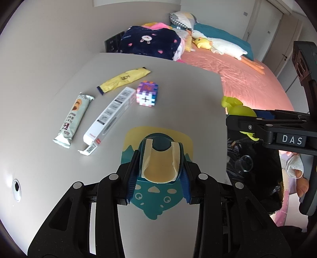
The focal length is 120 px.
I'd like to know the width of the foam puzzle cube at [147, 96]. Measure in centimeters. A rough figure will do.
It measures about 4 centimeters.

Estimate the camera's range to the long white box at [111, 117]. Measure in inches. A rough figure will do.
Looks like 8 inches.

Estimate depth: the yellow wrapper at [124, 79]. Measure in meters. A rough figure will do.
Close to 0.29 meters.

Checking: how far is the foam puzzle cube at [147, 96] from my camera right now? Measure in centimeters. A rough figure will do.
24 centimeters from the camera.

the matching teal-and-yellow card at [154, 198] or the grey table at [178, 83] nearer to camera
The matching teal-and-yellow card.

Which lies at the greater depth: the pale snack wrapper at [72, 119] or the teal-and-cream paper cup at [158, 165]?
I think the pale snack wrapper.

